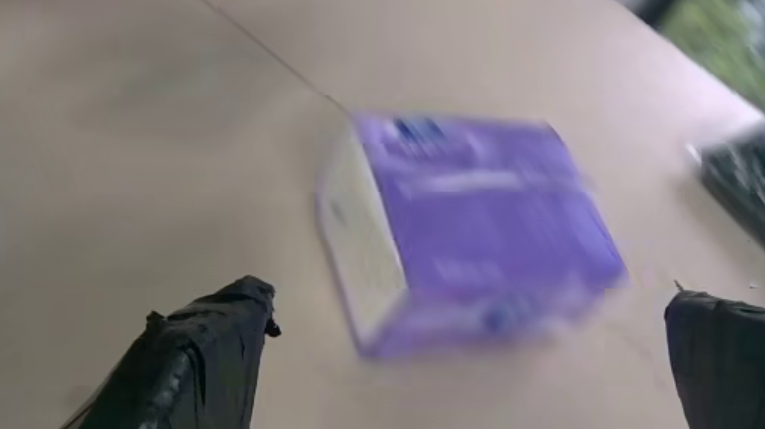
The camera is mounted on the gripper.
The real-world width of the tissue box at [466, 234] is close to 12 centimeters.
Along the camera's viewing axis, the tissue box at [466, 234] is 23 centimeters out.
